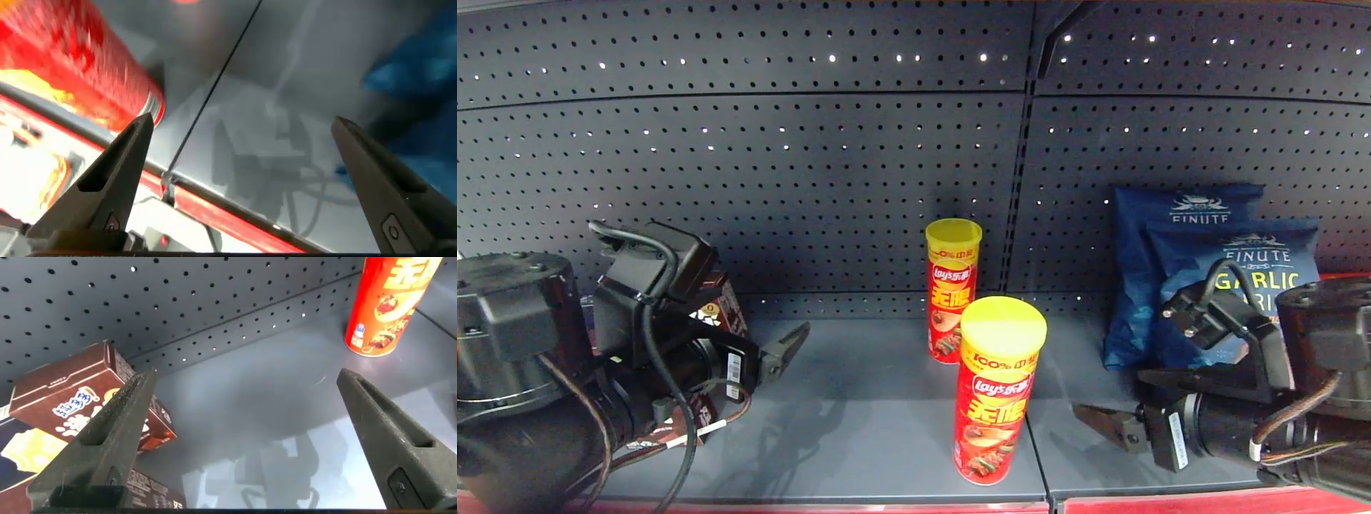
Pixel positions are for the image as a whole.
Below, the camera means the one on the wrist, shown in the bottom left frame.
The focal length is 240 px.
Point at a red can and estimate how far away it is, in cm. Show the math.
Pixel: (380, 304)
Edges: (359, 284), (413, 312)
Span in the image = √((413 − 359)² + (312 − 284)²) = 61 px
Physical span ≈ 6.5 cm
Distance = focal length × physical span / span in the image = 240 × 6.5 / 61 = 25.6 cm
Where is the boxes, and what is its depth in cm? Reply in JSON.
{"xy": [78, 399], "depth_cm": 20.1}
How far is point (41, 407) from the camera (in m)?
0.192
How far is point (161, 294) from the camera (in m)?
0.280
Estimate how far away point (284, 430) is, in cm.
29.0
